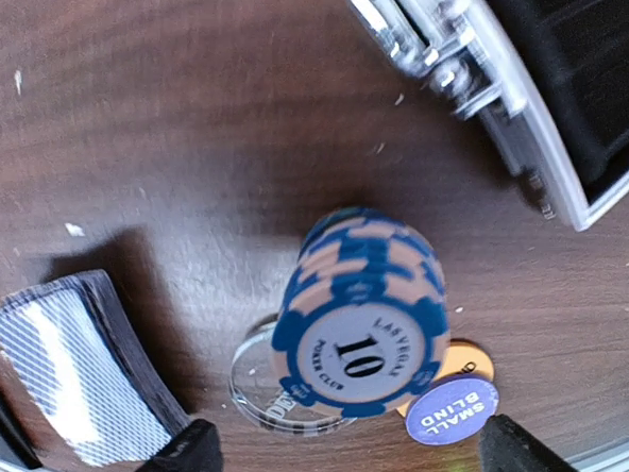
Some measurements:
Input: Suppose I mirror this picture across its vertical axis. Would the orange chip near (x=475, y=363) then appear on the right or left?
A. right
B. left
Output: B
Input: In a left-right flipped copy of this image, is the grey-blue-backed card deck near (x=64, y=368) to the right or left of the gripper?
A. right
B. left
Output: A
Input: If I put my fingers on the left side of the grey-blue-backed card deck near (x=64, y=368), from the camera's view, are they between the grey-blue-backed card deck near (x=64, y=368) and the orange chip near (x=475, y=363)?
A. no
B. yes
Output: A
